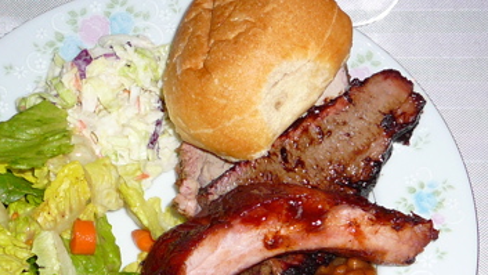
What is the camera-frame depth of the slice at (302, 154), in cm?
43.0
